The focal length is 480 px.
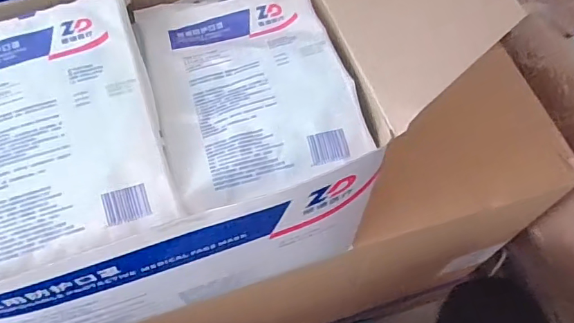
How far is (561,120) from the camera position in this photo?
55.4 centimetres

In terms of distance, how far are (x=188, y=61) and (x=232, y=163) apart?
9.0 cm

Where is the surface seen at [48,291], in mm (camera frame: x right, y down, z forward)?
(-131, 72, 266)

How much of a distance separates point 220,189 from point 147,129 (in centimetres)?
5.6

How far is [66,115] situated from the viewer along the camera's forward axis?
28.4 centimetres

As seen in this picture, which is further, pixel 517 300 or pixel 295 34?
pixel 517 300

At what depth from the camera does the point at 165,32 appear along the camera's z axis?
35.1cm

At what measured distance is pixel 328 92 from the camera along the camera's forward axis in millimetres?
310

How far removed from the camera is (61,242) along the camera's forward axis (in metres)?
0.259

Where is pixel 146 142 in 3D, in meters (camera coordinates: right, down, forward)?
(-0.082, -0.011, 0.283)

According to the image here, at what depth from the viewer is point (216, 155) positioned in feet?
0.958

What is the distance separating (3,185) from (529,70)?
1.838ft

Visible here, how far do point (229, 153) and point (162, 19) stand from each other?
137mm

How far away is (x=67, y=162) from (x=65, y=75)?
60mm

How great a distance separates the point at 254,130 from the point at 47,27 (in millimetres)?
152

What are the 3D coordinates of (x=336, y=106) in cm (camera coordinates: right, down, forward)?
(3.1, -3.5, 30.6)

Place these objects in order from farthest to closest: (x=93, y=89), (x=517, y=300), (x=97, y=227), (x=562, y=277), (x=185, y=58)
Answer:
(x=562, y=277)
(x=517, y=300)
(x=185, y=58)
(x=93, y=89)
(x=97, y=227)

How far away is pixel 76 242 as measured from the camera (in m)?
0.260

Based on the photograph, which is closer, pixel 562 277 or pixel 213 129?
pixel 213 129

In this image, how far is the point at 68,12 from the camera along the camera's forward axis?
0.314 meters

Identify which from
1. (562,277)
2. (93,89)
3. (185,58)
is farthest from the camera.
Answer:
(562,277)

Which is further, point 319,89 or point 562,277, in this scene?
point 562,277

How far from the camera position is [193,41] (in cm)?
34.7
